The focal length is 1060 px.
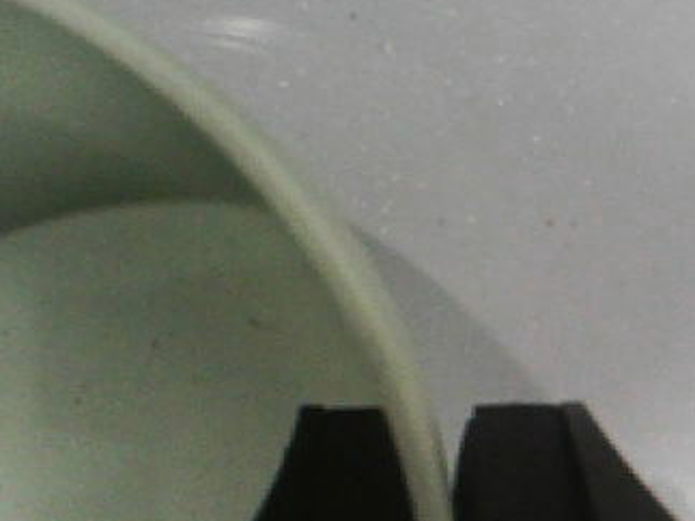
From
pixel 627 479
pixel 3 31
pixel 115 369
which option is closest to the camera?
pixel 627 479

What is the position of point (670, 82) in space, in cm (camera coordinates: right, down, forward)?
(4.5, -2.5, 14.5)

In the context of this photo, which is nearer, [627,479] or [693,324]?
[627,479]

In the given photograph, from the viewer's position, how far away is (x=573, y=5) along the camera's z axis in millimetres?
147

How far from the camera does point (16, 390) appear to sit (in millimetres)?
164

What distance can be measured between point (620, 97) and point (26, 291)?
0.299 feet

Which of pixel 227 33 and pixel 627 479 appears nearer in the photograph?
pixel 627 479

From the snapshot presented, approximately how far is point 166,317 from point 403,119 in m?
0.04

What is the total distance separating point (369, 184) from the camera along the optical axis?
15.6cm

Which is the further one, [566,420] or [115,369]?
[115,369]

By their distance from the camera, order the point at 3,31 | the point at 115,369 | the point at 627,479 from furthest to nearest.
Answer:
1. the point at 115,369
2. the point at 3,31
3. the point at 627,479

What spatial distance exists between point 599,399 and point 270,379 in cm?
4.8

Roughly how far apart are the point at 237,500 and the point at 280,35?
0.225 feet

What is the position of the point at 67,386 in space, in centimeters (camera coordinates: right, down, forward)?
(-4.1, 1.8, 16.2)

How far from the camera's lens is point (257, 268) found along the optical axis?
0.16 m

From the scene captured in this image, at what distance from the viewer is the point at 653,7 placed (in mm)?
144

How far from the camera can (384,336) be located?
15.6 centimetres

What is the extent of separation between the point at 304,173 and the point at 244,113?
0.042ft

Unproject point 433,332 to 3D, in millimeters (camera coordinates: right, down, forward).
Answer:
(13, 11, 157)

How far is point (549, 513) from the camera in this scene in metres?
0.09

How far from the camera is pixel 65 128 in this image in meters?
0.15

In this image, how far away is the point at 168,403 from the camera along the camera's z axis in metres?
0.16
